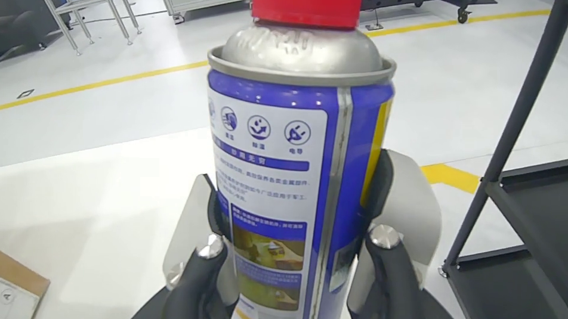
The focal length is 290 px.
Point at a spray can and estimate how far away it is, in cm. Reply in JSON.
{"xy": [300, 89], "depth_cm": 7.5}
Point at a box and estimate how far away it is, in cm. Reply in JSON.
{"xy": [11, 294], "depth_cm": 23.4}
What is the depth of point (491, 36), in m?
1.830
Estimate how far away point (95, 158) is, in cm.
40.4
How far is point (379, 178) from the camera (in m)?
0.099
